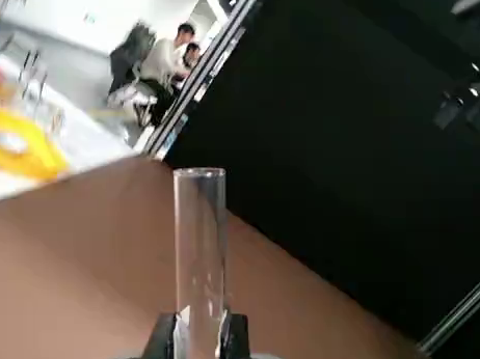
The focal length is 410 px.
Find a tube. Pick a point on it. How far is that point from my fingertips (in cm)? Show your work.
Where the fingertips would meet: at (203, 335), depth ≈ 15.6 cm
Tube: at (198, 186), depth ≈ 13.3 cm
Forward = object depth - fingertip depth = 13.3 - 15.6 = -2.3 cm
Right of the fingertips ≈ 0.0 cm
Down from the fingertips ≈ -5.7 cm
Straight-line distance = sqrt(forward^2 + right^2 + down^2) = sqrt((-2.3)^2 + 0.0^2 + (-5.7)^2) = 6.1 cm
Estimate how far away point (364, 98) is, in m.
1.226
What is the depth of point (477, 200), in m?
1.239
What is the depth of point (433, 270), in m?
1.309
